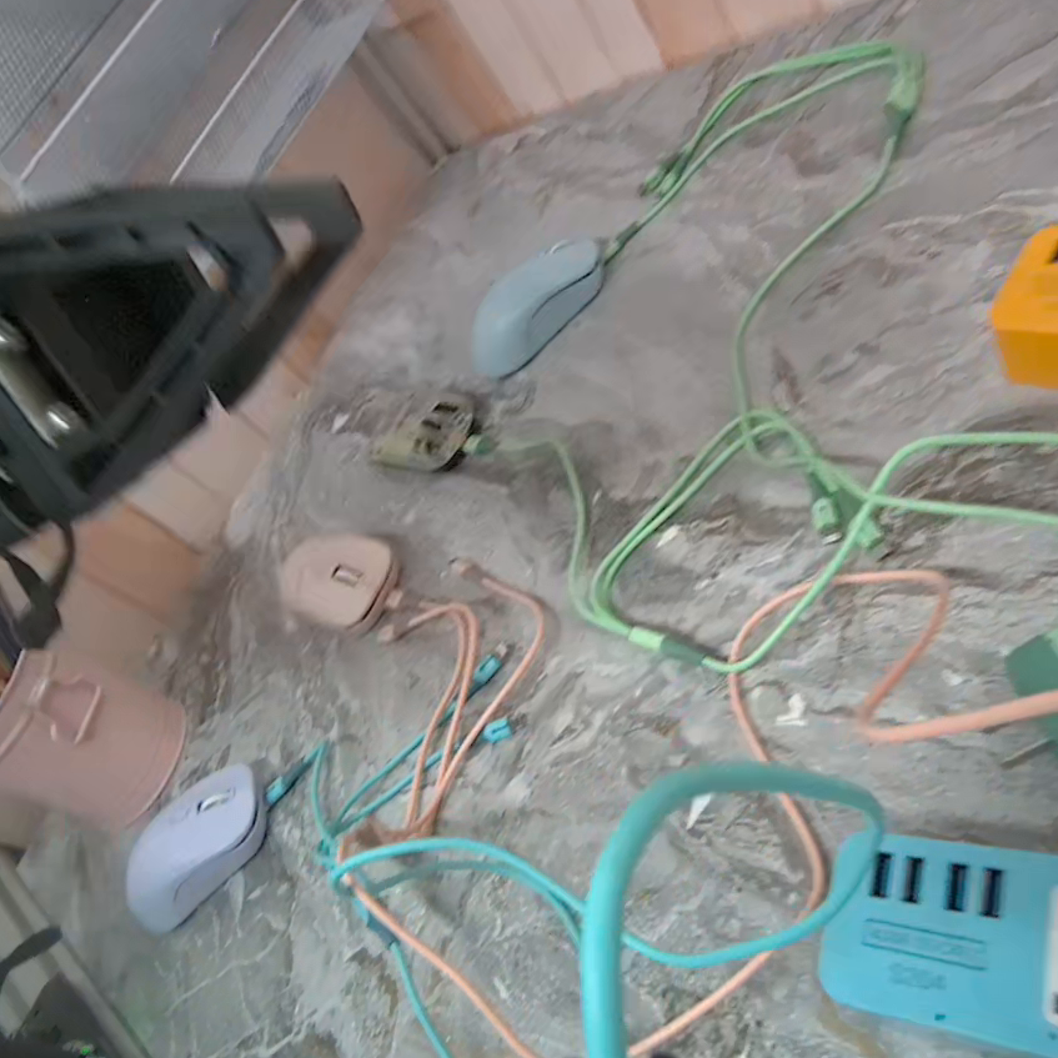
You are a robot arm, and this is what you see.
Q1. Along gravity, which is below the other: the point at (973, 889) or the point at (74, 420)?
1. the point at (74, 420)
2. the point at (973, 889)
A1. 2.

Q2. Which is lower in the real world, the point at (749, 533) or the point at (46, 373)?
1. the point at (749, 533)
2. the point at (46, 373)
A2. 1.

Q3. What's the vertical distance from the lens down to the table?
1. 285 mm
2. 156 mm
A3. 1.

